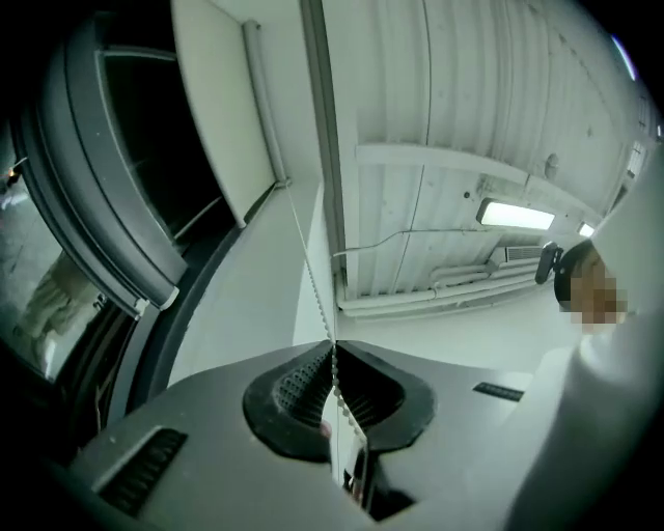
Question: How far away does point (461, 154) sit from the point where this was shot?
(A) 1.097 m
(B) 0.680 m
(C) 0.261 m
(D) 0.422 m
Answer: B

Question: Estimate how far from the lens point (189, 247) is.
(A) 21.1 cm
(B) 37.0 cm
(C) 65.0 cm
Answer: B

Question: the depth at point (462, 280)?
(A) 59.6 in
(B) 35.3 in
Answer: A

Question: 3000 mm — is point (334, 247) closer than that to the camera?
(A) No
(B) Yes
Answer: B

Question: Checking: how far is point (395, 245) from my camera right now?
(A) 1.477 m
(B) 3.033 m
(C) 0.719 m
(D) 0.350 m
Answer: A

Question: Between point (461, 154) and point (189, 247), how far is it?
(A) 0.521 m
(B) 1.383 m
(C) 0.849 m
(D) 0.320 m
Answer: B

